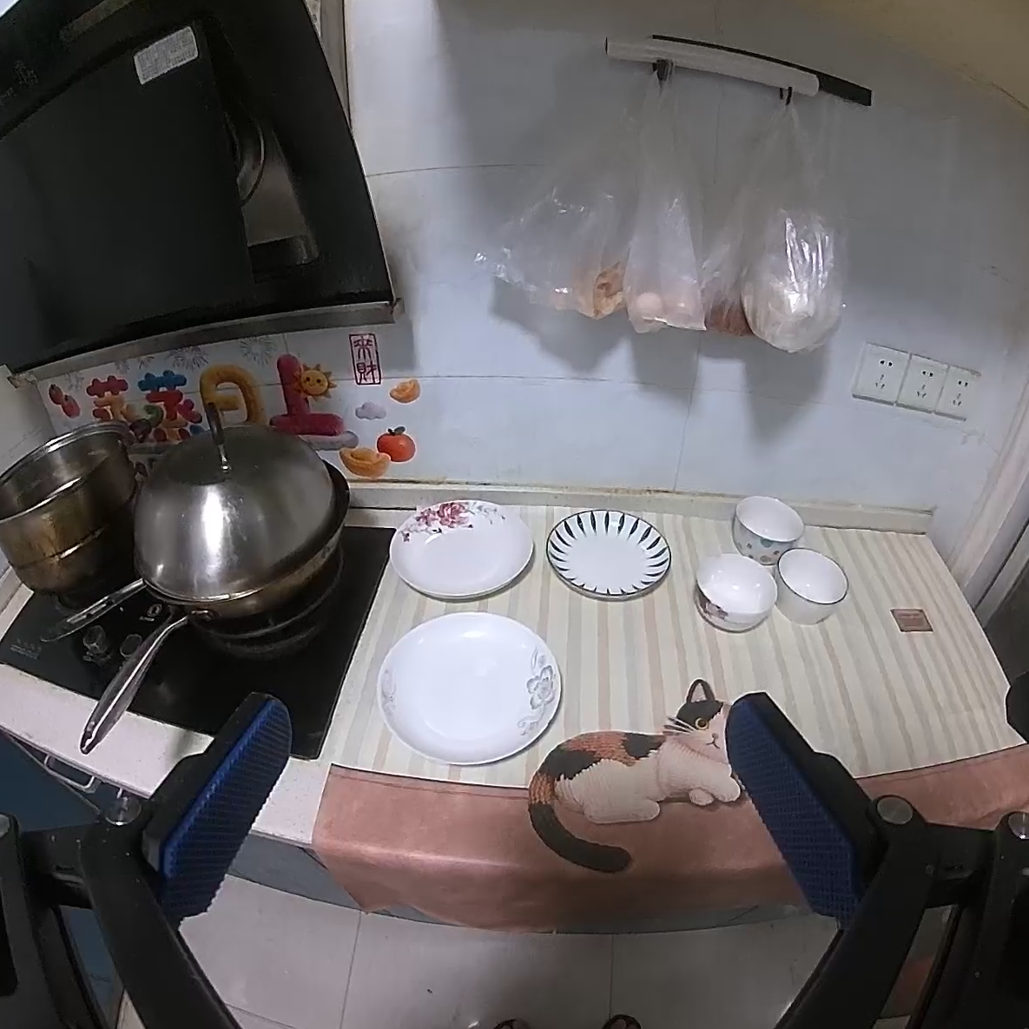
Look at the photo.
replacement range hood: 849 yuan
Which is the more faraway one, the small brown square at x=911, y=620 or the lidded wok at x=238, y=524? That would be the small brown square.
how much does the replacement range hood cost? 849 yuan
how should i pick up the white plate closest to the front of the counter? grip it gently by the rim and keep it level so it doesn't slip and break.
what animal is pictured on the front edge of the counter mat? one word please cat
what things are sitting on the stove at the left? there's a metal pot and a wok with a domed metal lid.
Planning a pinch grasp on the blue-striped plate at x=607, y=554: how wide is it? The blue-striped plate at x=607, y=554: about 0.184 m.
